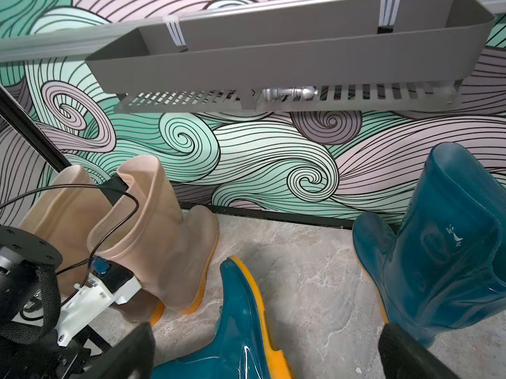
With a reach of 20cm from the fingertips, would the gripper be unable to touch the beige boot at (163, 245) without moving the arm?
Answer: yes
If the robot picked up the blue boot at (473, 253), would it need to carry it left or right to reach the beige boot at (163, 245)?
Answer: left
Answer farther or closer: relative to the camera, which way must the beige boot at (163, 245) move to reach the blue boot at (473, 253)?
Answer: closer
